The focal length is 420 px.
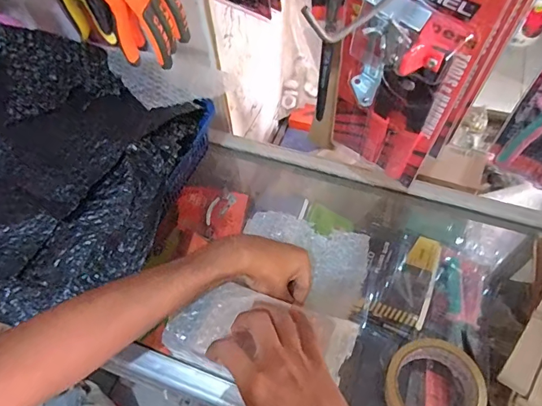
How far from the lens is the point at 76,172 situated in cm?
47.4

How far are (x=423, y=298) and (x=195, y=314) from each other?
0.372 meters

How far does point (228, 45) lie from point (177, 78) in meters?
0.124

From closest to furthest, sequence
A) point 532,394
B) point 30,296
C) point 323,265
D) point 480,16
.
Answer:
point 480,16 → point 532,394 → point 30,296 → point 323,265

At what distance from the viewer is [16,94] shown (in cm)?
54.7

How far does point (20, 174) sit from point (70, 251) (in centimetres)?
11.4

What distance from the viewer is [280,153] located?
0.646 m

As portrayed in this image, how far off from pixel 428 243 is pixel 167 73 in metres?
0.487

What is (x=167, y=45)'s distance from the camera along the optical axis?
489 mm

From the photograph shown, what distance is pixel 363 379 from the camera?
2.041ft

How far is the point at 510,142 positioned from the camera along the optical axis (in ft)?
1.583

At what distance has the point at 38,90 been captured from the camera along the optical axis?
547 millimetres

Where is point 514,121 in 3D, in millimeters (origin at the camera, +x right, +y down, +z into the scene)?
(269, -90, 466)

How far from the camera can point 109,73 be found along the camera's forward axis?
1.790 ft

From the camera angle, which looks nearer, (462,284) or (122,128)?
(122,128)

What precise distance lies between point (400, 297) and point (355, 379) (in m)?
0.141

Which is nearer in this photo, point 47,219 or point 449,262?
point 47,219

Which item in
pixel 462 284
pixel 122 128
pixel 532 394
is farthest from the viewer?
pixel 462 284

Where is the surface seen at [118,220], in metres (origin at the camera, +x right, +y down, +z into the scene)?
(-0.170, 0.020, 0.470)

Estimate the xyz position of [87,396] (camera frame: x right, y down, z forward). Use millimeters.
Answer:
(-528, 559, 1213)

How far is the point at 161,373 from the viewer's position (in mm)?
492

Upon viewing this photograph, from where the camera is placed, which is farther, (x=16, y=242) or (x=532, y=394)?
(x=16, y=242)

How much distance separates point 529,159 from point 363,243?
215mm
